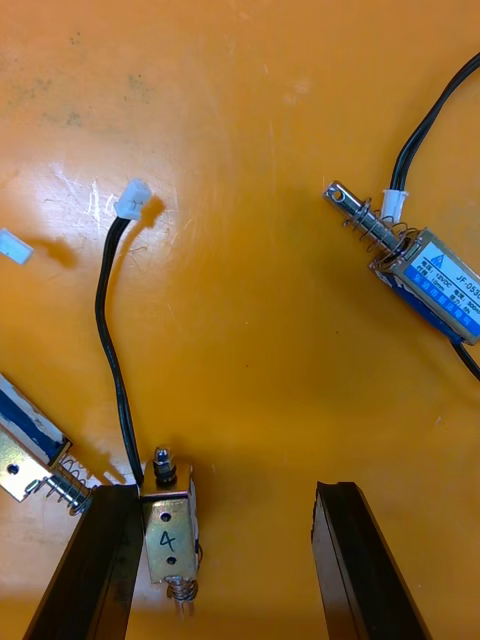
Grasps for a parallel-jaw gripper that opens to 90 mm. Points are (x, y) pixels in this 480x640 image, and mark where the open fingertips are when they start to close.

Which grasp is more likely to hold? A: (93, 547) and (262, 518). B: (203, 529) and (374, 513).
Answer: A

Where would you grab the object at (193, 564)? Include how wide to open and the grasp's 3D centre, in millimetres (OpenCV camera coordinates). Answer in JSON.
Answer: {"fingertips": [[107, 496], [231, 471]], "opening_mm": 38, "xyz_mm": [-18, 51, 115]}

